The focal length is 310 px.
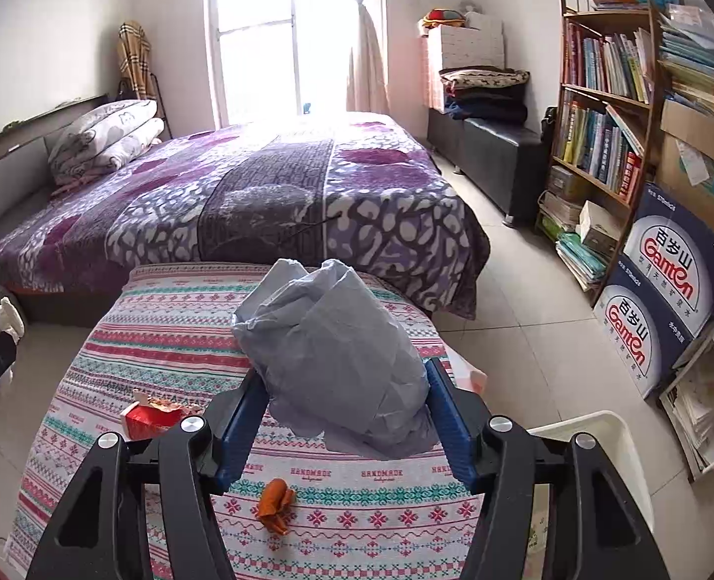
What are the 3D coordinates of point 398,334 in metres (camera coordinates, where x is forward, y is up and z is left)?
(0.105, -0.015, -0.014)

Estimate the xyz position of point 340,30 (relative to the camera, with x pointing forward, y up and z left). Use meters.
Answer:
(1.787, 2.070, 0.112)

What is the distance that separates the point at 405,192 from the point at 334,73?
85.63 inches

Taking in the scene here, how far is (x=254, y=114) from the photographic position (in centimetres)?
224.8

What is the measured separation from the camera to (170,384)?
1.120 ft

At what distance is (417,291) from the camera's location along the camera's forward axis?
585mm

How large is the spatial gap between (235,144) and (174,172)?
32.6 centimetres

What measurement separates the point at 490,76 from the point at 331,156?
4.425 ft

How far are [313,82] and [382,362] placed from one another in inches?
105.19

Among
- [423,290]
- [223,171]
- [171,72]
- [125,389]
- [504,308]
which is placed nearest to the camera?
[125,389]

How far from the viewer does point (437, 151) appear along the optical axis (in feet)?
6.964

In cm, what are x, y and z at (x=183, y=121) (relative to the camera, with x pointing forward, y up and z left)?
(209.2, 149.9, 152.2)

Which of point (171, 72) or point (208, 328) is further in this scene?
point (171, 72)

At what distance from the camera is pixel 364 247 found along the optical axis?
22.21 inches

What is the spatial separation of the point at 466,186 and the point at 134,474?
70.39 inches

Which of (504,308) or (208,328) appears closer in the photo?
(208,328)

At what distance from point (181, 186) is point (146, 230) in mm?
194

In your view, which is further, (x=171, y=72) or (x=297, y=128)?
(x=171, y=72)

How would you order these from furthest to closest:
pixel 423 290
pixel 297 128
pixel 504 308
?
1. pixel 297 128
2. pixel 504 308
3. pixel 423 290

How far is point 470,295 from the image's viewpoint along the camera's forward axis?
1.979ft

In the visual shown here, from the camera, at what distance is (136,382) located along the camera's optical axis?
333mm

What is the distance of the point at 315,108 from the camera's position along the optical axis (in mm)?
2256

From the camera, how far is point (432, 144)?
220.7cm
